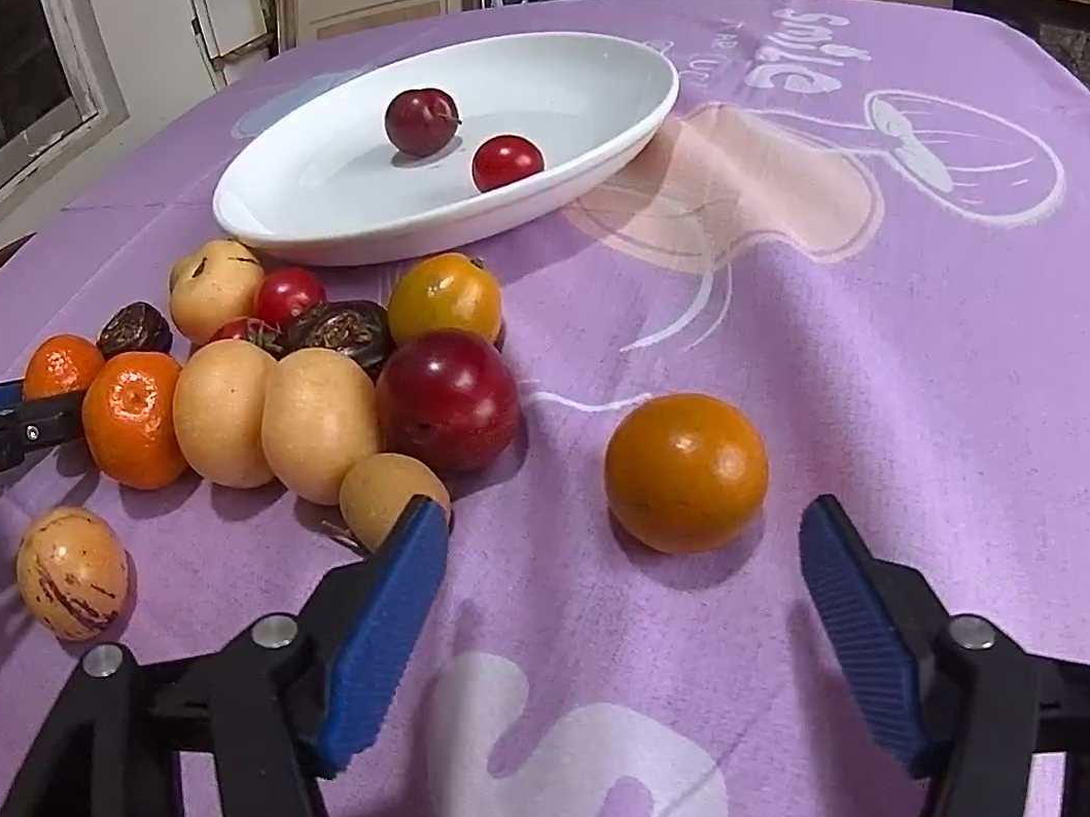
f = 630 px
1. If the smooth orange fruit located at (x=688, y=474) is going to bump into the red tomato located at (x=287, y=293) by moving sideways, it has to move which way in the picture, left or right?
left
2. Swinging the camera to the right, is the red tomato located at (x=287, y=293) lost from view earlier or later than the middle of the current shot?
earlier
